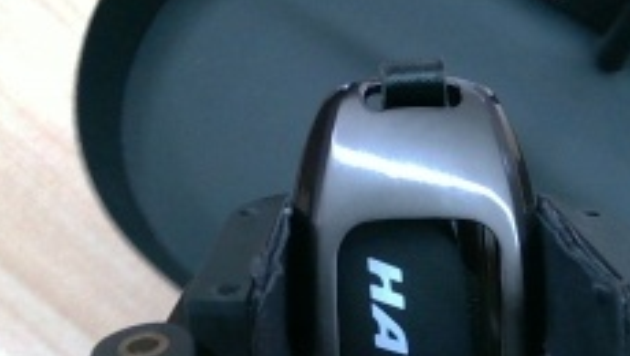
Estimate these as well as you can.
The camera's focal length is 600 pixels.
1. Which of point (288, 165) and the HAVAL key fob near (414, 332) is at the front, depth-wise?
The HAVAL key fob near (414, 332)
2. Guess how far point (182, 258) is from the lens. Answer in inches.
8.1 in
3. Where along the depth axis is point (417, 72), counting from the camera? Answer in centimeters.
9.7 cm
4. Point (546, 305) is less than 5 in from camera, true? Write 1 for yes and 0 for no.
1
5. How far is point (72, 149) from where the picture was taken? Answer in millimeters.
223 mm
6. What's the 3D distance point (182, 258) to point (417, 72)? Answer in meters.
0.132 m
